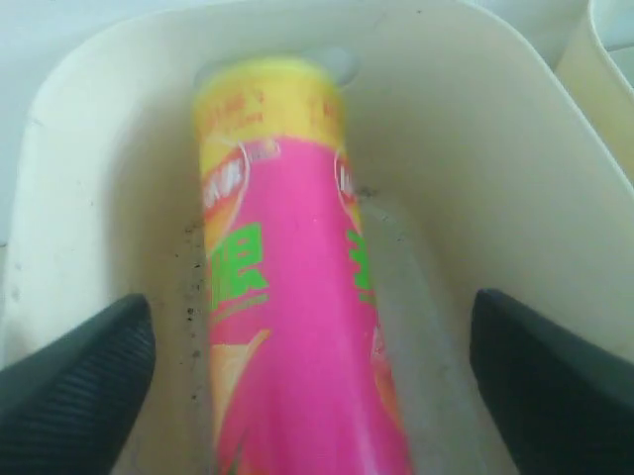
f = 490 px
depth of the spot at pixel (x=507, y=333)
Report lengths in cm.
approximately 10.3 centimetres
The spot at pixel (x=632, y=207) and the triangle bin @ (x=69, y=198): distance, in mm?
approximately 185 millimetres
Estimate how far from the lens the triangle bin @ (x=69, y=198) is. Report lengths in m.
approximately 0.168 metres
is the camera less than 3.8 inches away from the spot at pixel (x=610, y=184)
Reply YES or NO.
NO
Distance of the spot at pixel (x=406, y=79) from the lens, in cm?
approximately 23.9 centimetres
